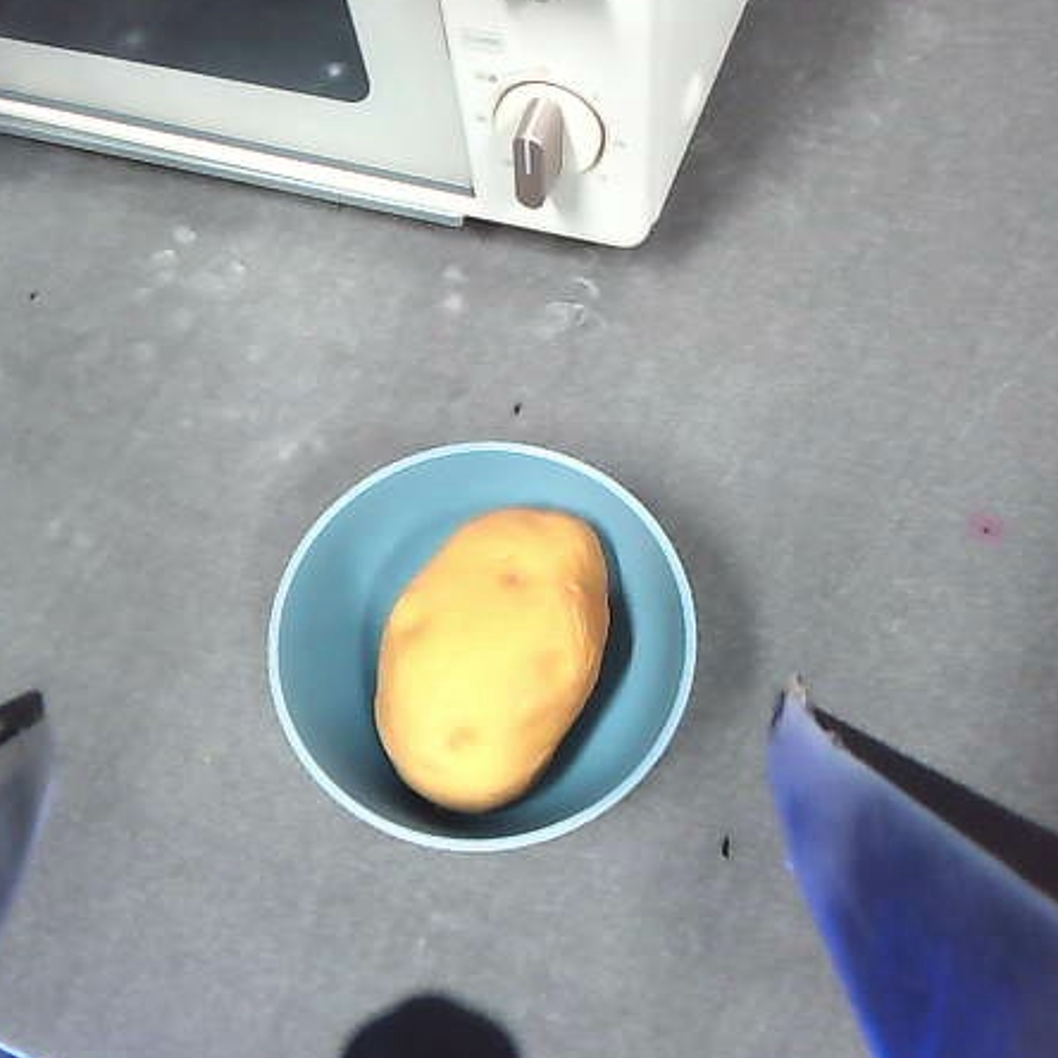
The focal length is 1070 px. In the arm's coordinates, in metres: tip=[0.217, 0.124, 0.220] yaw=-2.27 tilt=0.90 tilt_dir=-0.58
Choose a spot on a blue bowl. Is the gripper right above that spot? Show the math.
Blue bowl: pixel (375, 539)
Going straight down, the gripper lands at: (505, 957)
Offset right in the image: about -0.035 m
Offset up in the image: about 0.119 m
Image right, in the arm's axes = (cos(yaw), sin(yaw)) = (cos(-2.27), sin(-2.27)) = (-0.644, -0.765)
Image up, in the arm's axes = (-sin(yaw), cos(yaw)) = (0.765, -0.644)
Move = offset right * image right + offset up * image up = -0.035 * (-0.644, -0.765) + 0.119 * (0.765, -0.644) = (0.114, -0.050) m
Goal = tip + move = (0.217, 0.124) + (0.114, -0.050) = (0.331, 0.074) m
Length of the move = sqrt(0.114^2 + (-0.050)^2) = 0.124 m
Lined up (within 0.02 m)? 0.124 >= 0.02, so no
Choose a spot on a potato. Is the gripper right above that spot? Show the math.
Potato: pixel (496, 630)
Going straight down, the gripper lands at: (505, 957)
Offset right in the image: about 0.004 m
Offset up in the image: about 0.076 m
Image right, in the arm's axes = (cos(yaw), sin(yaw)) = (cos(-2.27), sin(-2.27)) = (-0.644, -0.765)
Image up, in the arm's axes = (-sin(yaw), cos(yaw)) = (0.765, -0.644)
Move = offset right * image right + offset up * image up = 0.004 * (-0.644, -0.765) + 0.076 * (0.765, -0.644) = (0.056, -0.052) m
Goal = tip + move = (0.217, 0.124) + (0.056, -0.052) = (0.273, 0.072) m
Length of the move = sqrt(0.056^2 + (-0.052)^2) = 0.076 m
Lined up (within 0.02 m)? 0.076 >= 0.02, so no
